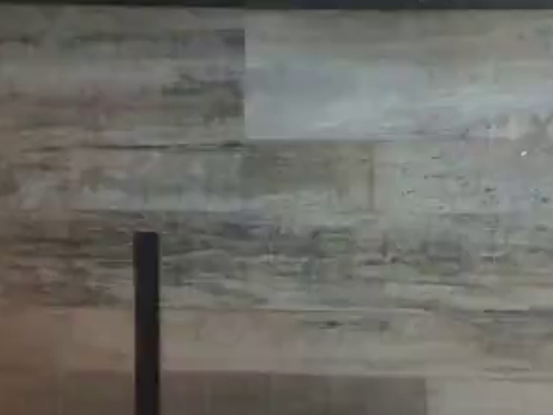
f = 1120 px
Q1. What's the spatial distance between the grey plank floor at (497, 320) and pixel (417, 357) in centimetres?
A1. Around 6.5 centimeters.

Q2. What depth would a depth sensor at the camera report for pixel (4, 144) in centimetres?
A2. Around 87.5 centimeters.

Q3. What's the straight distance from pixel (376, 251) over to pixel (4, 144) in centimetres?
A3. Around 29.2 centimeters.

